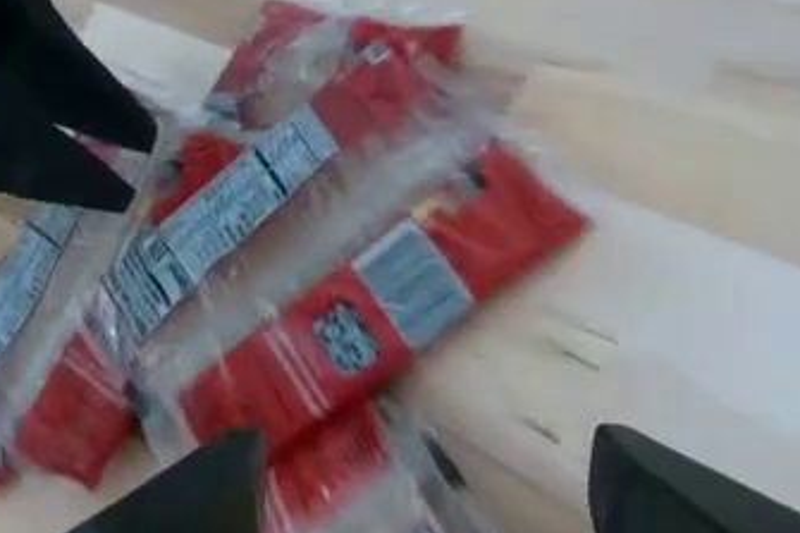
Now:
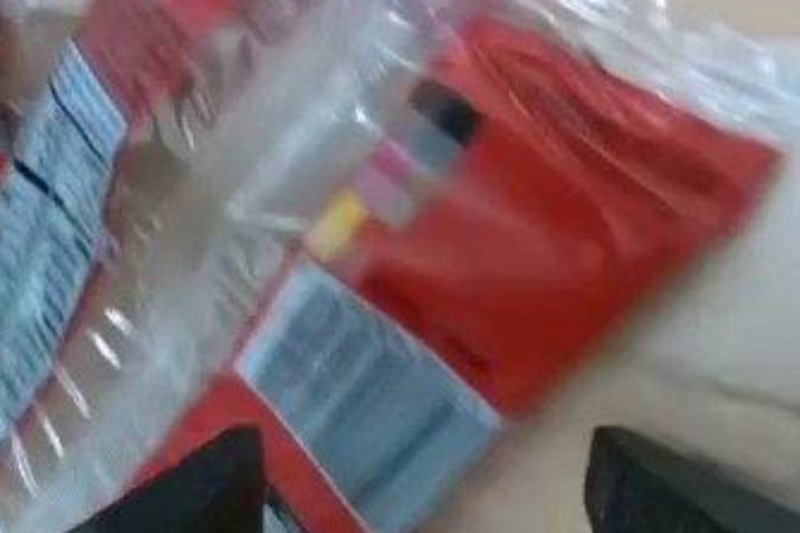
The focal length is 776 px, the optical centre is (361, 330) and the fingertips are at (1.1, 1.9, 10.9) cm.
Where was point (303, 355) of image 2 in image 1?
[391, 260]
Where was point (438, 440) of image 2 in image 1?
[445, 304]
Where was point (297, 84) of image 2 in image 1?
[421, 150]
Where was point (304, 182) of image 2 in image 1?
[416, 190]
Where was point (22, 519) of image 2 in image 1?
[201, 330]
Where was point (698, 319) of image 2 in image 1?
[558, 286]
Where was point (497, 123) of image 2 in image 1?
[496, 186]
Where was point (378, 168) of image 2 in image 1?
[448, 191]
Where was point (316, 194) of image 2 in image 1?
[419, 196]
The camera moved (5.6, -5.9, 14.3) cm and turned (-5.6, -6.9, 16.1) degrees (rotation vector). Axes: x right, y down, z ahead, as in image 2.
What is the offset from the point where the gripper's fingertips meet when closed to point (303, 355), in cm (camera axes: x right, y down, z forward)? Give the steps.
Same point in image 1: (391, 260)
Lens distortion: small
Without the rotation = (391, 260) rotated by (5.6, 6.9, -16.1) degrees = (453, 163)
Parallax in y = 163 - 355 = -192 px
Pixels from centre = 163 - 330 = -167 px
Depth = (focal length * move down - pixels from centre * move ahead) / parallax = (776 * (-5.9) - (-167) * 14.3) / (-192) = (-4578.4 - (-2388.1)) / (-192) = -2190.3 / (-192) = 11.4 cm
Right of the camera = (x - centre x) * depth / focal length = (303 - 361) * 11.4 / 776 = -0.9 cm
Down from the camera = (y - centre y) * depth / focal length = (355 - 330) * 11.4 / 776 = 0.4 cm
Offset = (right, down, depth) - fingertips = (-0.9, 0.4, 11.4) - (1.1, 1.9, 10.9) = (-2.0, -1.5, 0.5) cm
Between the fingers? maybe
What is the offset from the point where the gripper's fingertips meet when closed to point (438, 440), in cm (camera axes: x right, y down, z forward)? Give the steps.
Same point in image 1: (445, 304)
Lens distortion: small
Without the rotation = (445, 304) rotated by (5.6, 6.9, -16.1) degrees = (520, 191)
Parallax in y = 191 - 440 = -249 px
Pixels from centre = 191 - 330 = -139 px
Depth = (focal length * move down - pixels from centre * move ahead) / parallax = (776 * (-5.9) - (-139) * 14.3) / (-249) = (-4578.4 - (-1987.7)) / (-249) = -2590.7 / (-249) = 10.4 cm
Right of the camera = (x - centre x) * depth / focal length = (438 - 361) * 10.4 / 776 = 1.0 cm
Down from the camera = (y - centre y) * depth / focal length = (440 - 330) * 10.4 / 776 = 1.5 cm
Offset = (right, down, depth) - fingertips = (1.0, 1.5, 10.4) - (1.1, 1.9, 10.9) = (-0.1, -0.4, -0.5) cm
Between the fingers? yes
